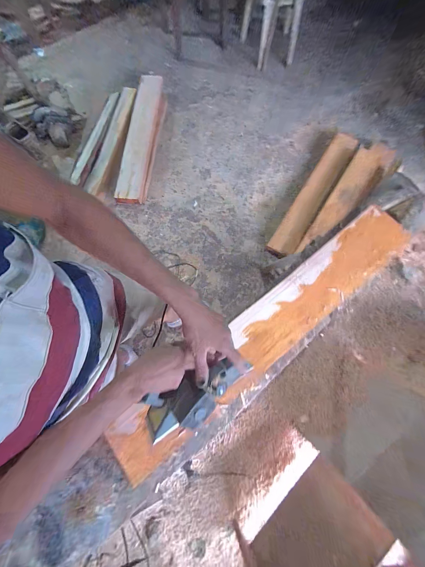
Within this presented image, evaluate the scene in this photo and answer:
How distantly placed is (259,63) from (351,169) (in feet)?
3.67

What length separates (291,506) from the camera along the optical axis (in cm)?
102.7

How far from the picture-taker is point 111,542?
1111mm

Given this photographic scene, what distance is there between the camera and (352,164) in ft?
5.41

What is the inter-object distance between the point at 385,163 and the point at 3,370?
83.47 inches

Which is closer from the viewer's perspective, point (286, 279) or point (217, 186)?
point (286, 279)

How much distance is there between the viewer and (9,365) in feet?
0.84

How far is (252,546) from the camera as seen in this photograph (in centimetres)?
101.1

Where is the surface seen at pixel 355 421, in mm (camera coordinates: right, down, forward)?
(622, 600, 997)

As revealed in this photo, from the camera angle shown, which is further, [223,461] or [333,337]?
[333,337]

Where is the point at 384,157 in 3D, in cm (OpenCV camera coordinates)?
(118.3, -86.3, 157.0)

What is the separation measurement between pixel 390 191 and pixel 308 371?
0.93 meters

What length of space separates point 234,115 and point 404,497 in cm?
232.6

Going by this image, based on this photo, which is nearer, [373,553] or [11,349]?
[11,349]

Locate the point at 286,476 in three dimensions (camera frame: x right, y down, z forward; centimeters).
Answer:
(35.3, 92.4, 109.5)

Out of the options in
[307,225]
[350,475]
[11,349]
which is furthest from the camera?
[307,225]

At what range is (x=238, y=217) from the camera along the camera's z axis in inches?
61.61

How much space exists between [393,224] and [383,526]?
1.04m

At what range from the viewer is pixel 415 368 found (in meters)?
1.19

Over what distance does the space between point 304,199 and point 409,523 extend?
5.344ft

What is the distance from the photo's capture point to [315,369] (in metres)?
1.25

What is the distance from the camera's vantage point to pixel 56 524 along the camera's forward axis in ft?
1.96

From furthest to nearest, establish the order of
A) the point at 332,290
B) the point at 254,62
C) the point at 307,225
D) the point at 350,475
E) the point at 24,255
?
the point at 254,62 > the point at 307,225 > the point at 350,475 > the point at 332,290 > the point at 24,255
